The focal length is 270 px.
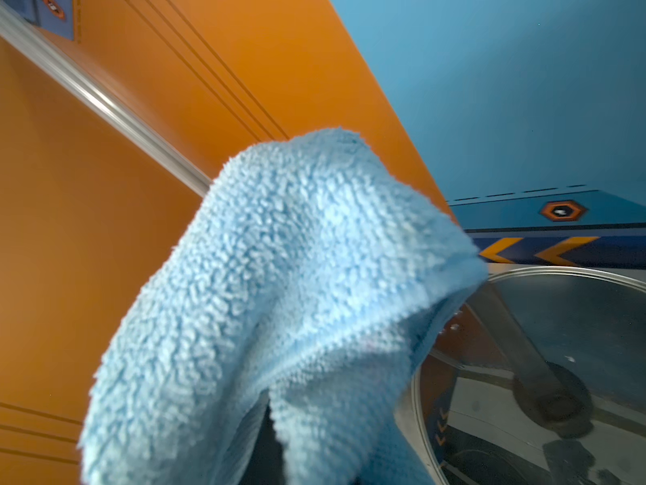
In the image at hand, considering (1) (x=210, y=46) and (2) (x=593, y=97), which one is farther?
(1) (x=210, y=46)

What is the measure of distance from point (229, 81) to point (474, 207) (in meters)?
0.447

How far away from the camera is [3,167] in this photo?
516 mm

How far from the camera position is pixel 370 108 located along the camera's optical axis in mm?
381

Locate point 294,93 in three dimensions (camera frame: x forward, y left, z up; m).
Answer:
(0.409, 0.045, 0.213)

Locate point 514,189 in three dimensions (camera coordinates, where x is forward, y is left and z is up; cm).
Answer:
(40.4, -26.5, 6.9)

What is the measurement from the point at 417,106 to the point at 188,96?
0.431 meters

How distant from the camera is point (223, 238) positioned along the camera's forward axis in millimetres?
56

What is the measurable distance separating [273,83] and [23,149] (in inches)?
23.65

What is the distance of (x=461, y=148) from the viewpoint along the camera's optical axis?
0.381 m

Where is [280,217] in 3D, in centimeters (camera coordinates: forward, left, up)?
(5.5, 0.9, 0.5)

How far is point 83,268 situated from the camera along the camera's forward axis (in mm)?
611

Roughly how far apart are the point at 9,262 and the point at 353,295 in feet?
2.711

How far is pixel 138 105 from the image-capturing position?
0.611m

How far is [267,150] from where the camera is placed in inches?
2.45

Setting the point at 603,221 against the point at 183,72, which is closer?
the point at 603,221

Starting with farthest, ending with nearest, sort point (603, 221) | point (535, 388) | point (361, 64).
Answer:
point (603, 221) → point (361, 64) → point (535, 388)

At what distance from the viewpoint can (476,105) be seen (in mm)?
329

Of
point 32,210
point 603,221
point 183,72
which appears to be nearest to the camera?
point 603,221

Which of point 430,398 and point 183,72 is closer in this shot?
point 430,398

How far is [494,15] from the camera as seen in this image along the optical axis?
0.258 meters

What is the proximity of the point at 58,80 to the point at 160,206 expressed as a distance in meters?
0.341

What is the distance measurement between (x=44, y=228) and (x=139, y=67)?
0.405m
